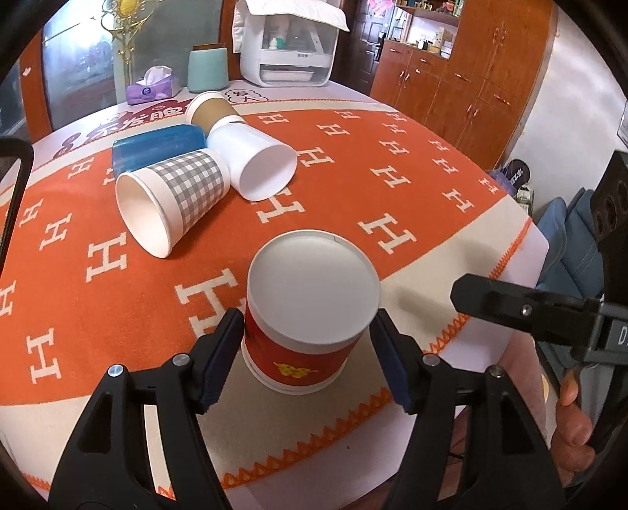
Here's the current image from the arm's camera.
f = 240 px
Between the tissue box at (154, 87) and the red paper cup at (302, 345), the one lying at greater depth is the tissue box.
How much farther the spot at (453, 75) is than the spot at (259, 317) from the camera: 123.8 cm.
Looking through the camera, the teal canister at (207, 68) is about 44.4 cm away.
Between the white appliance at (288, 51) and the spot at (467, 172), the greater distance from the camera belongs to the white appliance at (288, 51).
